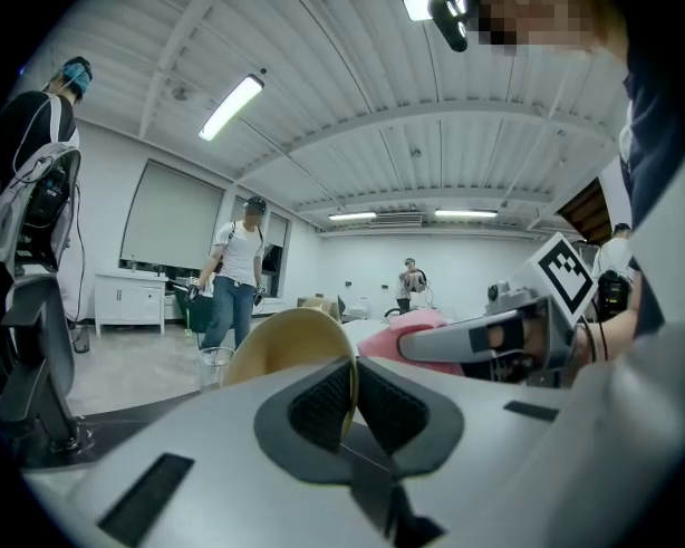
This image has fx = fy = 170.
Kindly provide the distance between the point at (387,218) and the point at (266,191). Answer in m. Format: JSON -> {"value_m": 2.97}
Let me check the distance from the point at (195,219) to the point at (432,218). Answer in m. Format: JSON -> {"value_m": 5.17}
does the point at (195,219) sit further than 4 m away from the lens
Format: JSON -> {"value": false}
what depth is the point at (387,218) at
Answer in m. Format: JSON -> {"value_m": 4.08}
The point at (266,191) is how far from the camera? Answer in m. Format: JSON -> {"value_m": 3.40}
